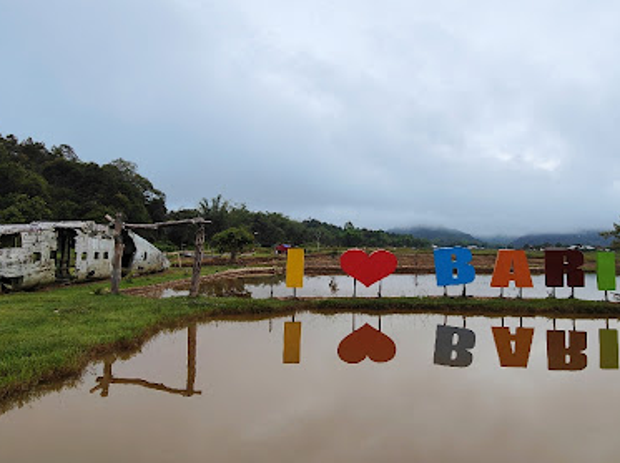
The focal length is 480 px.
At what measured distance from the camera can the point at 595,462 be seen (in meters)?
5.78

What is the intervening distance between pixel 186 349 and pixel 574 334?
1082cm

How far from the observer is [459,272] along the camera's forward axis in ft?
59.4

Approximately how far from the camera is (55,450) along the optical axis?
687 centimetres

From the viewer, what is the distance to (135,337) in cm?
1304

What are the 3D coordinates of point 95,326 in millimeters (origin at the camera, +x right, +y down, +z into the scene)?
(-5387, 2400, 13582)

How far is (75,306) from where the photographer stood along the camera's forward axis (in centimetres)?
1680

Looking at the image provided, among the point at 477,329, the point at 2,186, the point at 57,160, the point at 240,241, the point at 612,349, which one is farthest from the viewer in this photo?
the point at 57,160

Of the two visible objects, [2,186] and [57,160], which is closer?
[2,186]

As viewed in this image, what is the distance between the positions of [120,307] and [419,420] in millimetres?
12042

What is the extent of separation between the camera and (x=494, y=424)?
7031mm

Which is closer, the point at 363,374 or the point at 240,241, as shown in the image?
the point at 363,374

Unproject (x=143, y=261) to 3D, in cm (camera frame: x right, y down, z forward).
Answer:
(-980, 173, 3130)

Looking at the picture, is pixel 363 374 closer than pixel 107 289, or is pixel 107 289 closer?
pixel 363 374

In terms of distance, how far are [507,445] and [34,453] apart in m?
6.05

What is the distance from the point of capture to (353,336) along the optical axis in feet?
45.4

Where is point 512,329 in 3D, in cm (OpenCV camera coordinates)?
(633, 304, 1449)

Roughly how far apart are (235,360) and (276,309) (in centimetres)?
677

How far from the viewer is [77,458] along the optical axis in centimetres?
658

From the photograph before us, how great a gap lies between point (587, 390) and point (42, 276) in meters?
21.4

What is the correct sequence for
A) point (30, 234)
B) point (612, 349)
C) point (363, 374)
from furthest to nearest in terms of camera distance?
1. point (30, 234)
2. point (612, 349)
3. point (363, 374)

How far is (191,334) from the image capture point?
566 inches

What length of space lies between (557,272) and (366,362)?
425 inches
